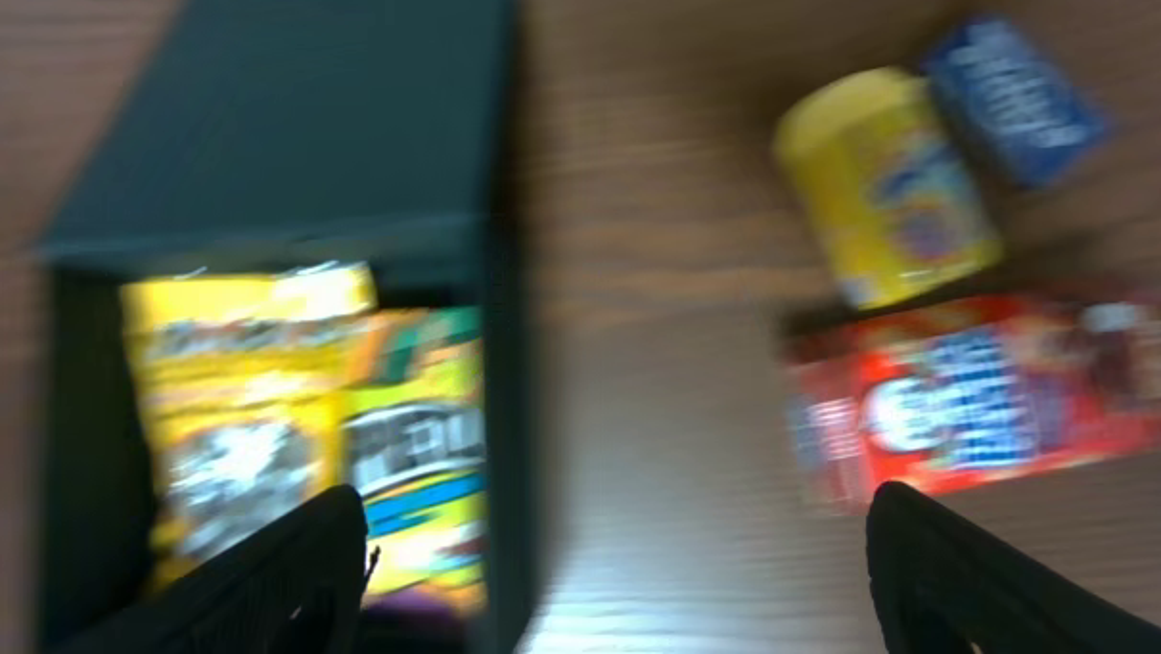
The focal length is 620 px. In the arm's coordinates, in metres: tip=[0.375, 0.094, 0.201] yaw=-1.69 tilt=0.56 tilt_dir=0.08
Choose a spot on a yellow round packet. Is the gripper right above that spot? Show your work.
Yellow round packet: at (886, 175)
Going straight down, the gripper lands at: (660, 429)
Offset right in the image ≈ 0.093 m
Offset up in the image ≈ 0.106 m
Image right, in the arm's axes = (cos(yaw), sin(yaw)) = (cos(-1.69), sin(-1.69)) = (-0.119, -0.993)
Image up, in the arm's axes = (-sin(yaw), cos(yaw)) = (0.993, -0.119)
Move = offset right * image right + offset up * image up = 0.093 * (-0.119, -0.993) + 0.106 * (0.993, -0.119) = (0.094, -0.105) m
Target = tip + move = (0.375, 0.094) + (0.094, -0.105) = (0.469, -0.011) m
Length of the move = sqrt(0.094^2 + (-0.105)^2) = 0.141 m
Lined up (within 0.02 m)? 0.141 >= 0.02, so no
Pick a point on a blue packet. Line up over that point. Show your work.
Blue packet: at (1012, 94)
Going straight down, the gripper lands at: (660, 429)
Offset right in the image ≈ 0.158 m
Offset up in the image ≈ 0.151 m
Image right, in the arm's axes = (cos(yaw), sin(yaw)) = (cos(-1.69), sin(-1.69)) = (-0.119, -0.993)
Image up, in the arm's axes = (-sin(yaw), cos(yaw)) = (0.993, -0.119)
Move = offset right * image right + offset up * image up = 0.158 * (-0.119, -0.993) + 0.151 * (0.993, -0.119) = (0.131, -0.175) m
Target = tip + move = (0.375, 0.094) + (0.131, -0.175) = (0.506, -0.081) m
Length of the move = sqrt(0.131^2 + (-0.175)^2) = 0.219 m
Lined up before the move (within 0.02 m)? 0.219 >= 0.02, so no
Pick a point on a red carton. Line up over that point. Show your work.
Red carton: at (997, 396)
Going straight down, the gripper lands at: (660, 429)
Offset right in the image ≈ 0.137 m
Offset up in the image ≈ 0.018 m
Image right, in the arm's axes = (cos(yaw), sin(yaw)) = (cos(-1.69), sin(-1.69)) = (-0.119, -0.993)
Image up, in the arm's axes = (-sin(yaw), cos(yaw)) = (0.993, -0.119)
Move = offset right * image right + offset up * image up = 0.137 * (-0.119, -0.993) + 0.018 * (0.993, -0.119) = (0.002, -0.138) m
Target = tip + move = (0.375, 0.094) + (0.002, -0.138) = (0.377, -0.044) m
Length of the move = sqrt(0.002^2 + (-0.138)^2) = 0.138 m
Lined up before the move (within 0.02 m)? 0.138 >= 0.02, so no
